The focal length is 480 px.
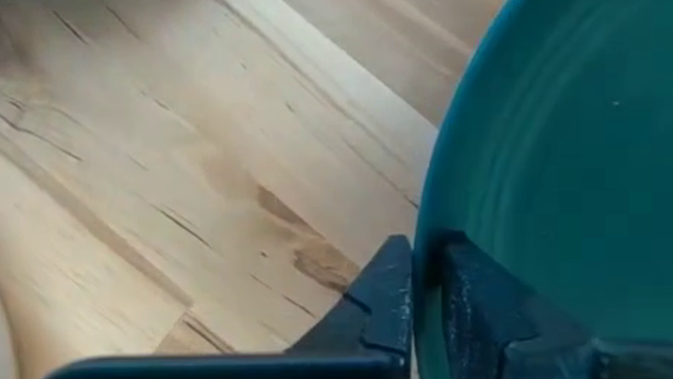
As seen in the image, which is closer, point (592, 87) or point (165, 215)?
point (592, 87)

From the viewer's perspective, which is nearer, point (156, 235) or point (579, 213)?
point (579, 213)

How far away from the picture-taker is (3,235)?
0.550ft

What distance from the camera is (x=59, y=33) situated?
148mm

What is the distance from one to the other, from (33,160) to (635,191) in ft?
0.574

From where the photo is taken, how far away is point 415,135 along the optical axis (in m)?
0.125

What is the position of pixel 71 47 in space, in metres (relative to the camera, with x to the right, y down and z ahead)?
(-0.079, -0.042, 0.147)

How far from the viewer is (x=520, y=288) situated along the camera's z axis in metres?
0.075

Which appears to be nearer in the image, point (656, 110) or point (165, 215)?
point (656, 110)

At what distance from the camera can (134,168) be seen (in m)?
0.150

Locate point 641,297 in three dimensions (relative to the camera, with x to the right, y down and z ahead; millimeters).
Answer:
(75, 27, 111)

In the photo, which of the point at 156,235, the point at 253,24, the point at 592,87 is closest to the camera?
the point at 592,87

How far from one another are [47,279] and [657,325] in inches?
7.21

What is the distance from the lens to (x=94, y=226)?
15.8 cm

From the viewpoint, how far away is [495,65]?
0.100 metres

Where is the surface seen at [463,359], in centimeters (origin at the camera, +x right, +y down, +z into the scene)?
(2.0, 2.7, 7.5)

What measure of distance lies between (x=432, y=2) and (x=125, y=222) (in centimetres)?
11.3

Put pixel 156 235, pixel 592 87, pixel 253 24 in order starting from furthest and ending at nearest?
pixel 156 235, pixel 253 24, pixel 592 87

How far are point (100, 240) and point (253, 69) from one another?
75 mm

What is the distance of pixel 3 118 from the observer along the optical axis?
15.9cm

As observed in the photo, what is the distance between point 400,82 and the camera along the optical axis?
12.4cm

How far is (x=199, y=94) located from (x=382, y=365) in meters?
0.120

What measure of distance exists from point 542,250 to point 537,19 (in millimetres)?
53
